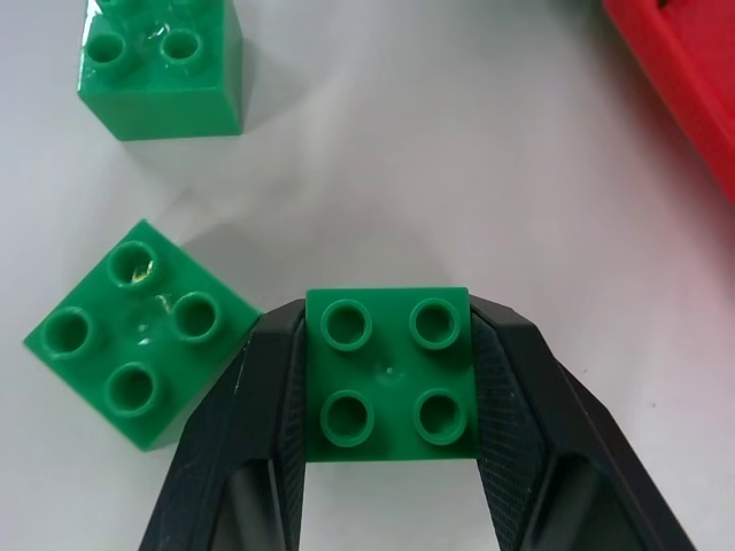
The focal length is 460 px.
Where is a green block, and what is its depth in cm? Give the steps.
Location: (394, 387)
Endpoints: (390, 289), (392, 461)
Size in pixels = sqrt((392 - 390)^2 + (461 - 289)^2) = 172 px
Physical size: about 3.1 cm
Distance from the camera = focal length * physical size / size in pixels = 460 * 3.1 / 172 = 8.3 cm
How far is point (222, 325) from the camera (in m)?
0.087
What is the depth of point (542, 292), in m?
0.113
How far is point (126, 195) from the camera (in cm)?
11.6
